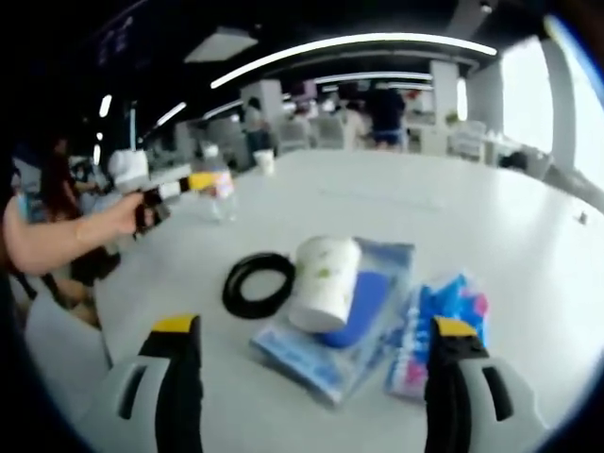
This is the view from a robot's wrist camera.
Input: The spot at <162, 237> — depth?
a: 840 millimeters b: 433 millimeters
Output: b: 433 millimeters
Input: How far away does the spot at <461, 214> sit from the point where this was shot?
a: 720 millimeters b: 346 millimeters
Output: b: 346 millimeters
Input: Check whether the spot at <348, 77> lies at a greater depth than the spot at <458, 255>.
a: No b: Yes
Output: b: Yes
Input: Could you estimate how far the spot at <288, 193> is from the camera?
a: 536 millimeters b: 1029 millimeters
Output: a: 536 millimeters
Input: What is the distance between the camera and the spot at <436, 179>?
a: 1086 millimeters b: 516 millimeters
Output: b: 516 millimeters
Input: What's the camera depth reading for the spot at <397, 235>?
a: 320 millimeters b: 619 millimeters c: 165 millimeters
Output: a: 320 millimeters
